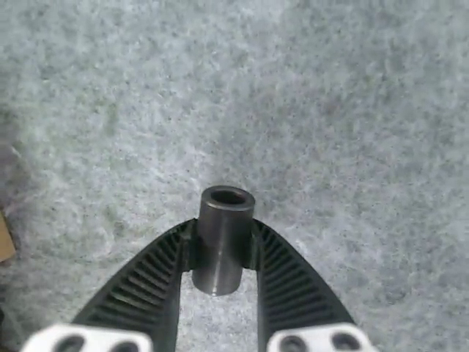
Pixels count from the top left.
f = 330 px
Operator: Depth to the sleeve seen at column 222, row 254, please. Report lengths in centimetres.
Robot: 11.5 centimetres
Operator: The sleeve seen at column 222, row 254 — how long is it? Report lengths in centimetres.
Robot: 4.0 centimetres
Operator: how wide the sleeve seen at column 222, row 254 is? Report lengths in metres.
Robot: 0.020 metres
